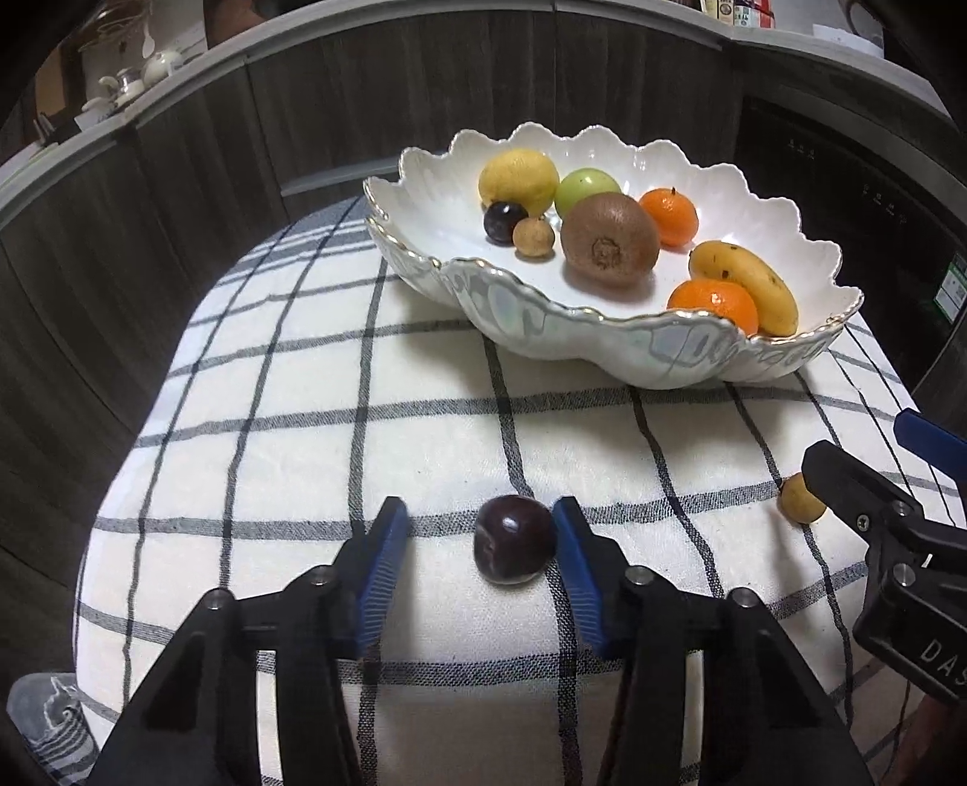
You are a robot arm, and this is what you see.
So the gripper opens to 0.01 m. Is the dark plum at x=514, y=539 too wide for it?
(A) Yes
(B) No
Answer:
(A)
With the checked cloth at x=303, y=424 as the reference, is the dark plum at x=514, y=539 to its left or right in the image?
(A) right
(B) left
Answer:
(A)
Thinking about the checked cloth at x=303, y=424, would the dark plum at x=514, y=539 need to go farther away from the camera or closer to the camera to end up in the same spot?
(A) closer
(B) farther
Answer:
(B)
